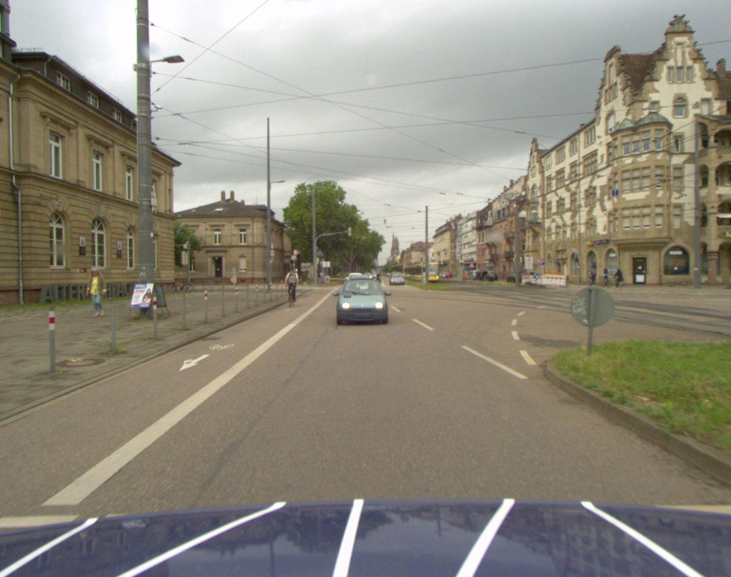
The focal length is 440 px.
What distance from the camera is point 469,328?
1302 centimetres

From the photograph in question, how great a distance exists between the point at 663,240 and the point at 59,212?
155ft

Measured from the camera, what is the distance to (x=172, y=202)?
3446cm

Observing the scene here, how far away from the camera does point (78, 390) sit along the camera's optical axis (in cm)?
666

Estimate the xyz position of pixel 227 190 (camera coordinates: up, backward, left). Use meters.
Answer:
(14.84, -66.92, 21.07)

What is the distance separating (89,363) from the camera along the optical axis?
336 inches

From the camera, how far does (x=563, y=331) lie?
12.0 metres

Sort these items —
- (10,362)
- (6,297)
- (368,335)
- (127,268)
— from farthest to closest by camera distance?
(127,268)
(6,297)
(368,335)
(10,362)

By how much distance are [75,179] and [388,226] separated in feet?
72.5

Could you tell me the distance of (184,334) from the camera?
12.2 meters

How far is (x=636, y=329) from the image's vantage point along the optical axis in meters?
12.1

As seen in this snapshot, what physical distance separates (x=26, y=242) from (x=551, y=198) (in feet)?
199

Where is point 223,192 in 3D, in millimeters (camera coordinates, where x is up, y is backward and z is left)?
(14548, -66721, 21595)

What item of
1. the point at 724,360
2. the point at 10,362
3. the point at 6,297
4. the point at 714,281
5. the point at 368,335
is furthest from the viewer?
the point at 714,281

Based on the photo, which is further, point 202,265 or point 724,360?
point 202,265

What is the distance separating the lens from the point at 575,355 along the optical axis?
8.65 metres

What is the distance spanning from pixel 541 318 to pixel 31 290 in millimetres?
21091

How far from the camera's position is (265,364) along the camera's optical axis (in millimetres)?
8534

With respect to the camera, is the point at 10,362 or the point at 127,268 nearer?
the point at 10,362

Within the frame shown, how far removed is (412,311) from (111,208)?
18.9 m

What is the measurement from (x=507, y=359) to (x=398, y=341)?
122 inches

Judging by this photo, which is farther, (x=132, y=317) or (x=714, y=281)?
(x=714, y=281)

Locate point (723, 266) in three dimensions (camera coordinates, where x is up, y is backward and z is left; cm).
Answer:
(215, -4259, -3388)
